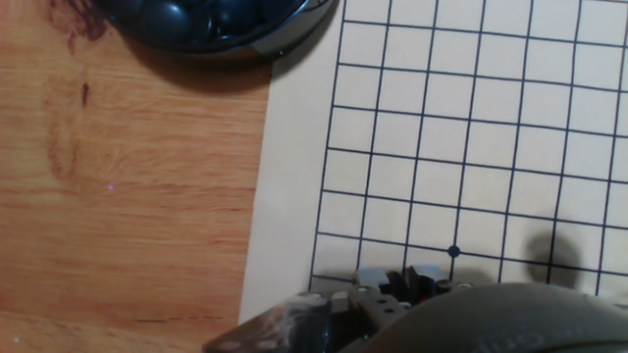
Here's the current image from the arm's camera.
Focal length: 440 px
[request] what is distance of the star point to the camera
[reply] 22.8 centimeters
